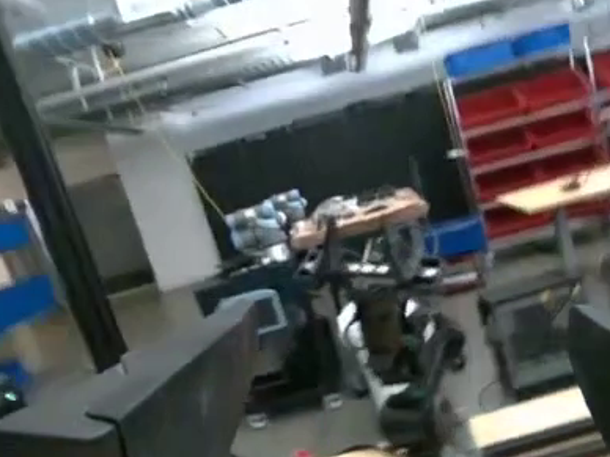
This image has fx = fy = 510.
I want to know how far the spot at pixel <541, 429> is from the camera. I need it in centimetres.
75.3 cm
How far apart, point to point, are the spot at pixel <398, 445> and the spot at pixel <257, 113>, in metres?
4.197 m
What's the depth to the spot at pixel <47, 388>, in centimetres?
419.3 cm
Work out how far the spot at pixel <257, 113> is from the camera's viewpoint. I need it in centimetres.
464.1 cm
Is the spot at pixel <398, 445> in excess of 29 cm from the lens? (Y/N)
Y
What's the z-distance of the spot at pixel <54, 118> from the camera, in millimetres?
4847 mm
